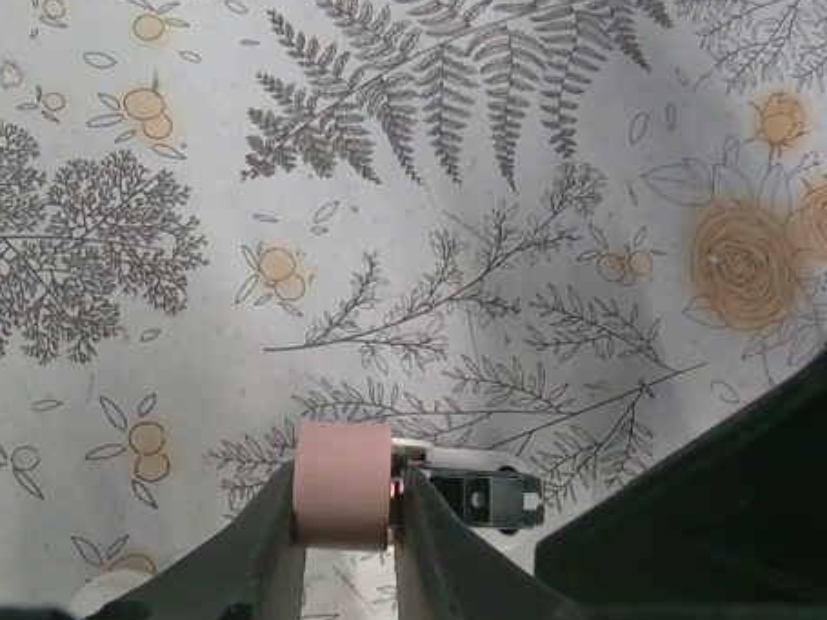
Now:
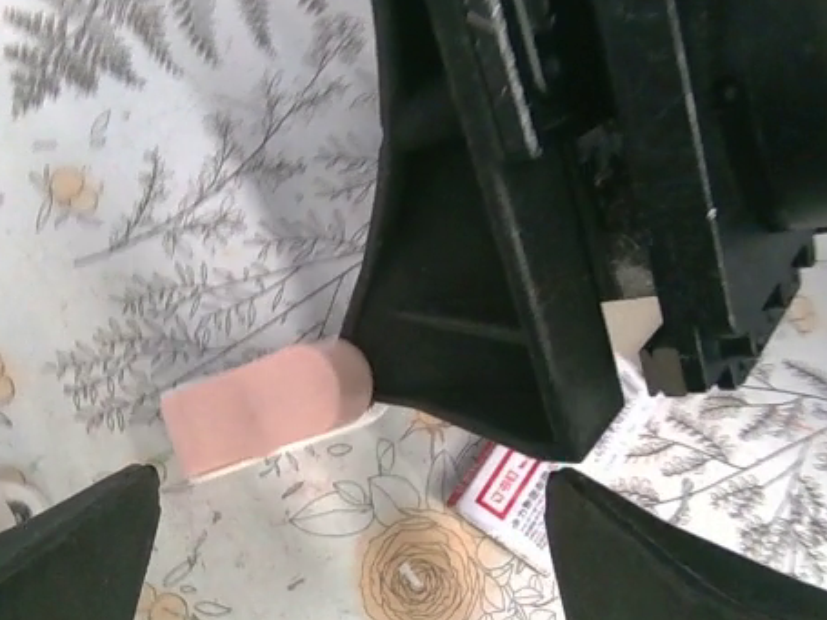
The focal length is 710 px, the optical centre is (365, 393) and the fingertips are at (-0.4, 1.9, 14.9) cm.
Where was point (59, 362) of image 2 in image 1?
[222, 453]
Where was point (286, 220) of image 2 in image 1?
[488, 361]
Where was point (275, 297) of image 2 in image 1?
[460, 438]
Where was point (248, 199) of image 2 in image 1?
[455, 328]
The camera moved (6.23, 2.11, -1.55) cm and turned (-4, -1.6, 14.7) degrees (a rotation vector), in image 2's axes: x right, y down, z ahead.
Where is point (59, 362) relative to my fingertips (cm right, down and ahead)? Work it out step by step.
Same point in image 1: (222, 453)
Lens distortion: small
With the camera's turn undone = (222, 453) rotated by (4, 1.6, -14.7) degrees = (256, 435)
Parallax in x = 256 - 59 = 197 px
Pixels from centre = 256 - 365 = -109 px
Depth = (focal length * move right - pixels from centre * move ahead) / parallax = (710 * 6.23 - (-109) * (-1.55)) / 197 = (4423.3 - 168.95) / 197 = 4254.35 / 197 = 21.6 cm
Right of the camera = (x - centre x) * depth / focal length = (59 - 365) * 21.6 / 710 = -9.3 cm
Down from the camera = (y - centre y) * depth / focal length = (362 - 393) * 21.6 / 710 = -0.9 cm
Offset = (right, down, depth) - fingertips = (-9.3, -0.9, 21.6) - (-0.4, 1.9, 14.9) = (-8.9, -2.8, 6.7) cm
Between the fingers? no
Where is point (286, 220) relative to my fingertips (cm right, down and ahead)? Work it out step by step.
Same point in image 1: (488, 361)
Lens distortion: small
With the camera's turn undone = (488, 361) rotated by (4, 1.6, -14.7) degrees = (491, 278)
Parallax in x = 491 - 286 = 205 px
Pixels from centre = 491 - 365 = 126 px
Depth = (focal length * move right - pixels from centre * move ahead) / parallax = (710 * 6.23 - 126 * (-1.55)) / 205 = (4423.3 - (-195.3)) / 205 = 4618.6 / 205 = 22.5 cm
Right of the camera = (x - centre x) * depth / focal length = (286 - 365) * 22.5 / 710 = -2.5 cm
Down from the camera = (y - centre y) * depth / focal length = (220 - 393) * 22.5 / 710 = -5.5 cm
Offset = (right, down, depth) - fingertips = (-2.5, -5.5, 22.5) - (-0.4, 1.9, 14.9) = (-2.1, -7.4, 7.6) cm
Between the fingers? no
